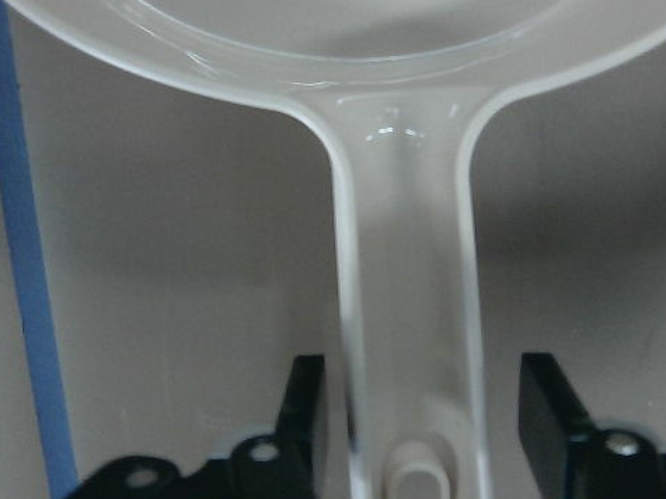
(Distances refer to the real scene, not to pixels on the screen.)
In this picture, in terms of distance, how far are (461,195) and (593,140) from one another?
8.2 centimetres

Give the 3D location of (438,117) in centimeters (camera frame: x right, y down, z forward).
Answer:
(2.6, -3.2, 15.8)

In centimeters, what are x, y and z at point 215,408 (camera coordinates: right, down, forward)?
(-4.0, 5.4, 23.0)

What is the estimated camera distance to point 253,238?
217 mm

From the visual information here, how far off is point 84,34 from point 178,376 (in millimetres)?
115

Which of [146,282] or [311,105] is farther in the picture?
[146,282]

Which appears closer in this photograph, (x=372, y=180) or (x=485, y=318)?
(x=372, y=180)

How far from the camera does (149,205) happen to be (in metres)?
0.213

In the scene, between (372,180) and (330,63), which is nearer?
(372,180)

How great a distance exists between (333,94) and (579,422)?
0.092 m

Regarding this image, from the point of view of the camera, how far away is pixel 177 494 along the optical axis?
0.107 m

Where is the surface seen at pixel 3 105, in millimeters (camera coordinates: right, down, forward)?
(-100, -44, 204)

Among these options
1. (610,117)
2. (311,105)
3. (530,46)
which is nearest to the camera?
(311,105)

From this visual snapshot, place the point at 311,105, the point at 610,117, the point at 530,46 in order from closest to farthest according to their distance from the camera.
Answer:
1. the point at 311,105
2. the point at 530,46
3. the point at 610,117

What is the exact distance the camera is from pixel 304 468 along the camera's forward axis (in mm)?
115

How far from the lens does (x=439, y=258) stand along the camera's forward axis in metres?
0.159

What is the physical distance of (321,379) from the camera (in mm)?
145

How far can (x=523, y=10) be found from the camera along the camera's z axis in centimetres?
19.7

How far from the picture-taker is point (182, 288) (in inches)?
8.66

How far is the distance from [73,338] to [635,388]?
19.7 centimetres

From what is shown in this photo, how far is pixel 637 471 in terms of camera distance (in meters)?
0.098

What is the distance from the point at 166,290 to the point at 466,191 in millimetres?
110

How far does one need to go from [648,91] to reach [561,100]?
0.030 metres
